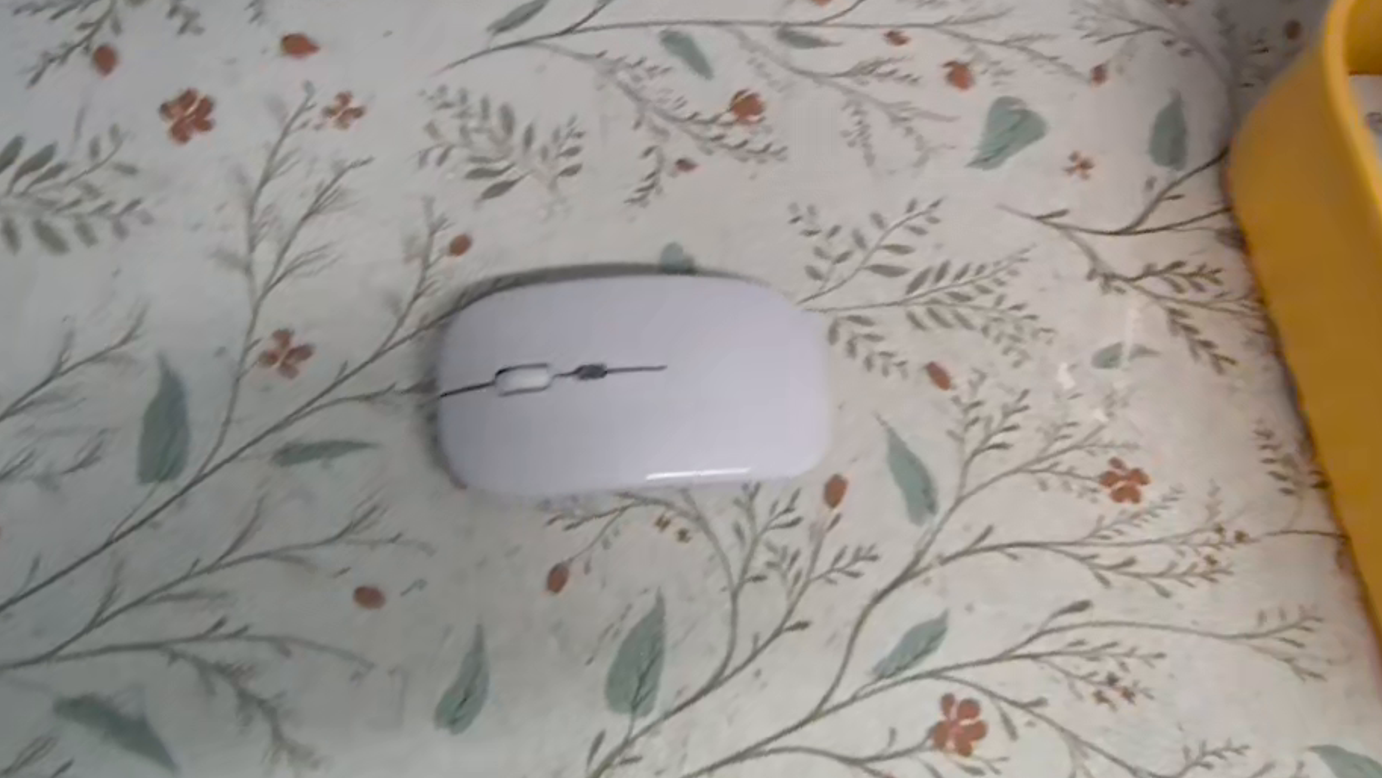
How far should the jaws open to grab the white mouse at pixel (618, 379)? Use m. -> 0.056 meters.
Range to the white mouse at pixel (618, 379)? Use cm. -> 27.0 centimeters.
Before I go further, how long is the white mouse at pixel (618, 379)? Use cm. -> 10.8 centimeters.
